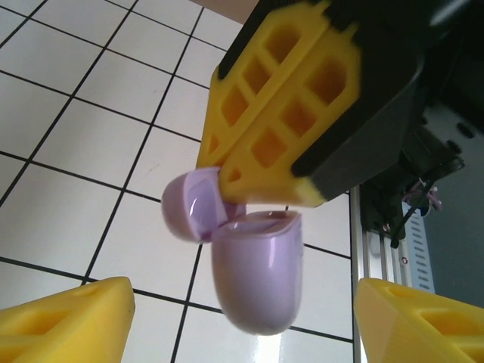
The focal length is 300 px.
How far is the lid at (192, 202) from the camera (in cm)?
7.6
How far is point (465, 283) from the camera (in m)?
0.446
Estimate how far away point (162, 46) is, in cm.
45.7
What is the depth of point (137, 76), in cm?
41.4
